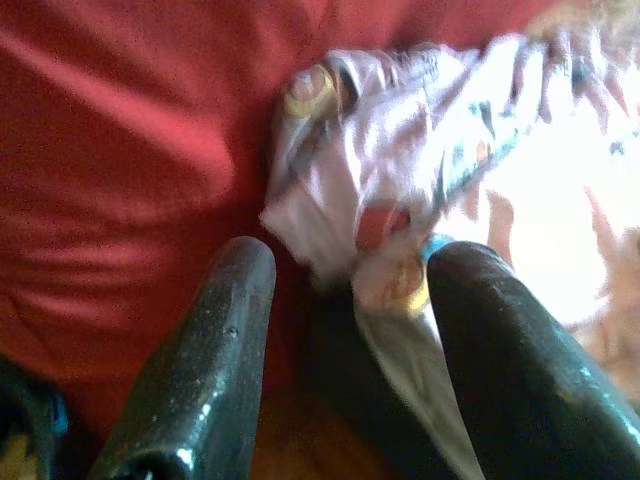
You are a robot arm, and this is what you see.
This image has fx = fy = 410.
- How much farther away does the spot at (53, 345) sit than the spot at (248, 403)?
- From the camera, the spot at (53, 345) is more distant than the spot at (248, 403) by 347 millimetres.
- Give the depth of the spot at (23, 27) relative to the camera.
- The spot at (23, 27) has a depth from the camera of 180 millimetres.
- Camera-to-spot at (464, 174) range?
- Judging by eye, the spot at (464, 174) is 405 millimetres from the camera.
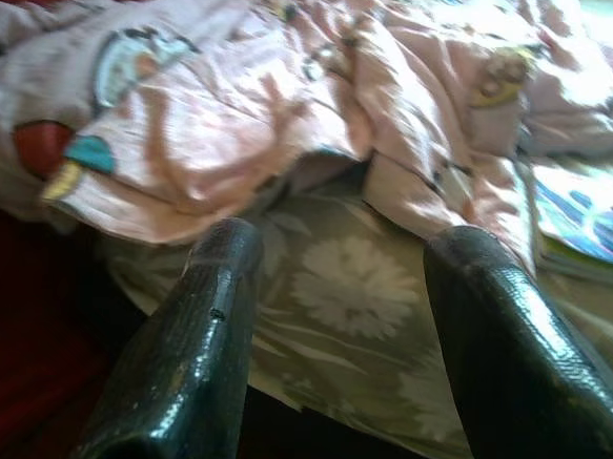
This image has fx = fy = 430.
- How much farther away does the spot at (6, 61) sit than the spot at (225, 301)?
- From the camera, the spot at (6, 61) is more distant than the spot at (225, 301) by 351 millimetres.
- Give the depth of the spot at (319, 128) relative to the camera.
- The spot at (319, 128) has a depth from the camera of 350 millimetres.
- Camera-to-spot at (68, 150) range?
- Judging by eye, the spot at (68, 150) is 378 millimetres from the camera.
